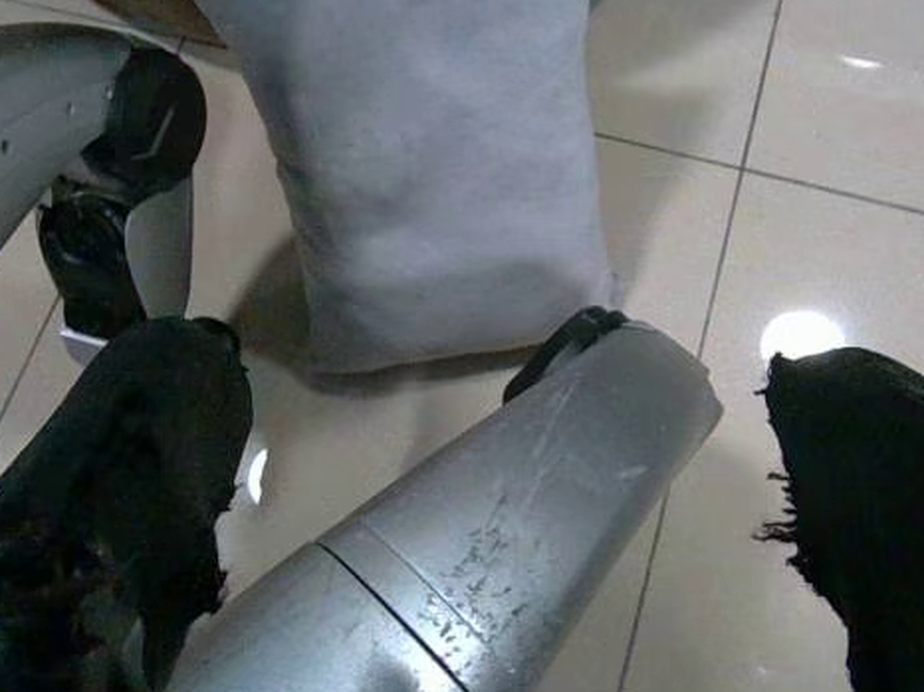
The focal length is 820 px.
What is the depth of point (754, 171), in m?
0.72
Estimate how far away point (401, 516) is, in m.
0.22
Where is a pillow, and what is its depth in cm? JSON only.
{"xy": [431, 90], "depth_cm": 47.1}
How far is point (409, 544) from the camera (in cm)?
21.4
